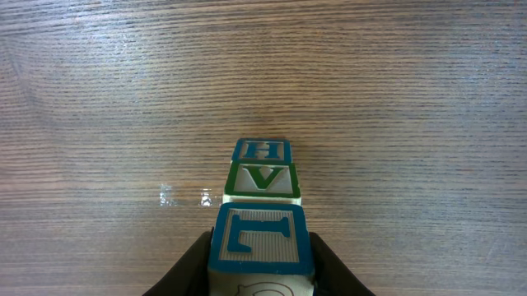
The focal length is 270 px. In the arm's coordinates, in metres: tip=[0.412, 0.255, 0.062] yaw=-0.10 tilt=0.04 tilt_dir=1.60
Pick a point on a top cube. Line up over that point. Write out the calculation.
Top cube: at (260, 239)
Where the gripper would land: (262, 159)
Error right in the picture ≈ 0.001 m
Error up in the picture ≈ 0.011 m (measured parallel to the ground, though from here the point appears below the landing spot)
Picture right, in the arm's axes = (cos(yaw), sin(yaw)) = (cos(-0.10), sin(-0.10)) = (0.995, -0.100)
Picture up, in the arm's axes = (-sin(yaw), cos(yaw)) = (0.100, 0.995)
Move = error right × picture right + error up × picture up = 0.001 × (0.995, -0.100) + 0.011 × (0.100, 0.995) = (0.002, 0.011) m
New position = tip + move = (0.412, 0.255) + (0.002, 0.011) = (0.414, 0.266) m
Length of the move = √(0.002² + 0.011²) = 0.011 m
Already lined up (within 0.02 m)? 0.011 < 0.02, so yes
